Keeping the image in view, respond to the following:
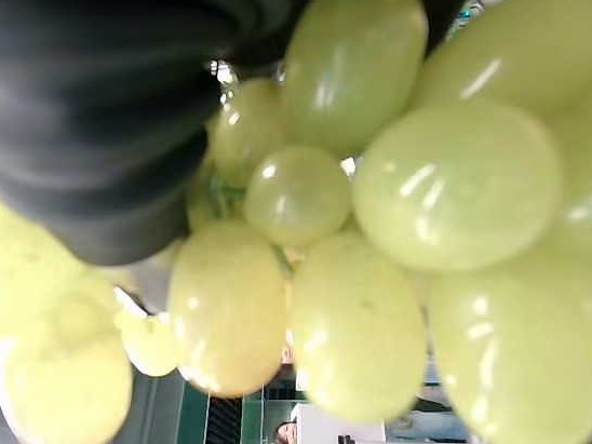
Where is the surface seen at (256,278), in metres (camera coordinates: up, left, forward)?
(-0.014, 0.010, 0.086)

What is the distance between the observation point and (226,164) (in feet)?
0.324

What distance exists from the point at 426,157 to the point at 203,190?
0.058 metres

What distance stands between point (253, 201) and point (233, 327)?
0.032 metres

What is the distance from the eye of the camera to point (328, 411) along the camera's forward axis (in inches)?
2.94

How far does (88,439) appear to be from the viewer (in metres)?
0.087

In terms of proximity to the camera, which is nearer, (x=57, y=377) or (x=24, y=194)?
(x=24, y=194)

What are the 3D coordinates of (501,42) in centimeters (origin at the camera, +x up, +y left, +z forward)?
(3.6, -4.1, 7.4)

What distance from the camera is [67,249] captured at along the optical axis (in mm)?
74

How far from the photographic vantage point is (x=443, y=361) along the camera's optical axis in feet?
0.252

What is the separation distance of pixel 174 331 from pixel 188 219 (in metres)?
0.028

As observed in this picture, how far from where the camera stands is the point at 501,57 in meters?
0.074

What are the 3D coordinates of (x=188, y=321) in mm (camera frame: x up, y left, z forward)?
(-23, 25, 77)

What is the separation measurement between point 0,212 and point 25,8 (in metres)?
0.061

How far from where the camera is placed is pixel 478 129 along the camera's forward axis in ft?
0.213

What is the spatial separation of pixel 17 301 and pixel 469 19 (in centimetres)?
12.5

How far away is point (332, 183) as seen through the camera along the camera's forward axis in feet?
0.273

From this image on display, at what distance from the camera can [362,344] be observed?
7.7cm

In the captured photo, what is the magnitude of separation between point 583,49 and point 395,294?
0.192 ft

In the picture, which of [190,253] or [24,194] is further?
[190,253]
